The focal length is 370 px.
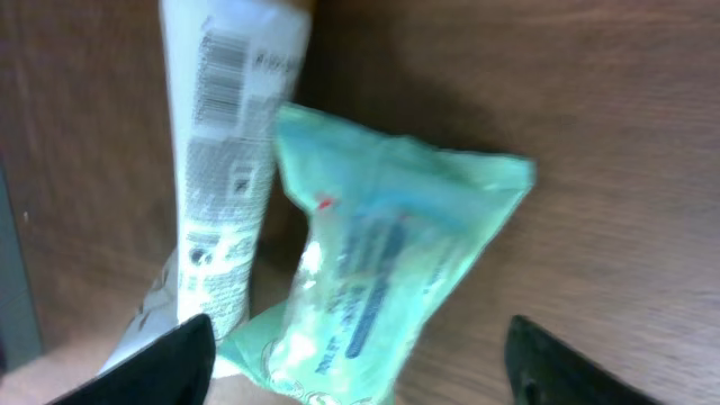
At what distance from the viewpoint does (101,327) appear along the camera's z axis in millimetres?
276

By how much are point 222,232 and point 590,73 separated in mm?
130

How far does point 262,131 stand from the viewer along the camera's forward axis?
12.3 cm

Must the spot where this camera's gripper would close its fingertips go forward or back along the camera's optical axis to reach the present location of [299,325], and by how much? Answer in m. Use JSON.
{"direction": "forward", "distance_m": 0.027}

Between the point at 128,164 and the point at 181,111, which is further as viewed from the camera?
the point at 128,164

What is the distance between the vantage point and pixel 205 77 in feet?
0.36

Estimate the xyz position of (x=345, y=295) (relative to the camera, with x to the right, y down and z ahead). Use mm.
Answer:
(-3, 29, 113)

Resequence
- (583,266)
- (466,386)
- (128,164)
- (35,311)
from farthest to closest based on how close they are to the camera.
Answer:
(35,311), (128,164), (466,386), (583,266)

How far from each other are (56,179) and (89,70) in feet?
0.31

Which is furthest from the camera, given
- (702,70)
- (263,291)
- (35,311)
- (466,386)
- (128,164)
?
(35,311)

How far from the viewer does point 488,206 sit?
11.6 cm

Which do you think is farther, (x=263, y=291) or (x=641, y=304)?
(x=263, y=291)

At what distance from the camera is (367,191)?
0.380 feet

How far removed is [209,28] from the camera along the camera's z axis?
0.11 m

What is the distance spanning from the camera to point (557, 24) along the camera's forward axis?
0.11 m

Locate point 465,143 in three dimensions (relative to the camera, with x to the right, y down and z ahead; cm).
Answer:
(3.9, -2.1, 13.0)

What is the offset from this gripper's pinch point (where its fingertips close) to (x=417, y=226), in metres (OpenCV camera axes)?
(0.019, -0.027, 0.017)

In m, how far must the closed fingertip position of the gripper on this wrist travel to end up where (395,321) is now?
0.03

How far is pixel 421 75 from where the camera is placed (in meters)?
0.13

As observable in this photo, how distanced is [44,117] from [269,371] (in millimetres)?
237

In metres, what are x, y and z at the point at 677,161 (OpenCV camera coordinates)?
(0.094, -0.012, 0.106)

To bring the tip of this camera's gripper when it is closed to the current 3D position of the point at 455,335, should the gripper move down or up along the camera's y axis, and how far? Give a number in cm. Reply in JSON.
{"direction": "down", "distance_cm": 2.1}

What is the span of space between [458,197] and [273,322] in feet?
0.31

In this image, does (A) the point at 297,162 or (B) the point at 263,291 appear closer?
(A) the point at 297,162

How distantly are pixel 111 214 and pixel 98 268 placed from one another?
5.2cm

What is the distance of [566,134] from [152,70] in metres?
0.19

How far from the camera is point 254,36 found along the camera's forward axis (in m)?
0.11
